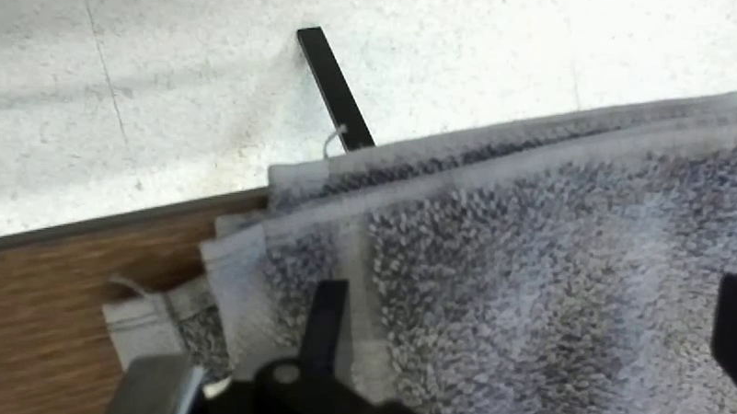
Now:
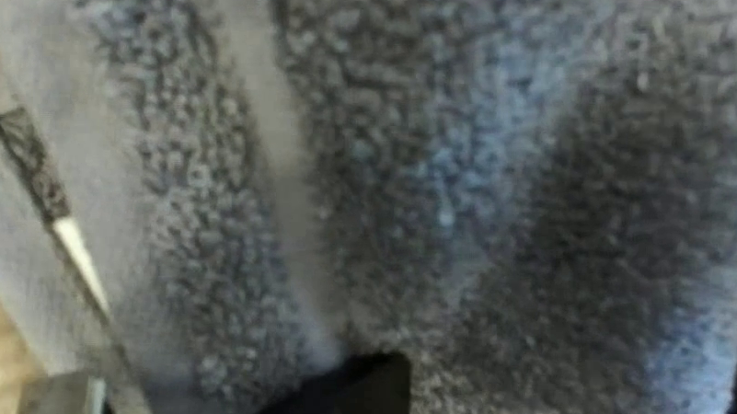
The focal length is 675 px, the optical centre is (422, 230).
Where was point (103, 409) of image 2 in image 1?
on the gripper
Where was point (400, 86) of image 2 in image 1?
moved
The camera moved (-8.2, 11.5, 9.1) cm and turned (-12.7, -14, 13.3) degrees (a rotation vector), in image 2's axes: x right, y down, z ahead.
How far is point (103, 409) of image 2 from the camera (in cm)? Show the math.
In image 1: it moves with the camera, so can't triangulate
Depth by eye ≈ 10.2 cm
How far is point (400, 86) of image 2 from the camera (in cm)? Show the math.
In image 1: it moved, so can't triangulate
Depth by eye ≈ 10.9 cm
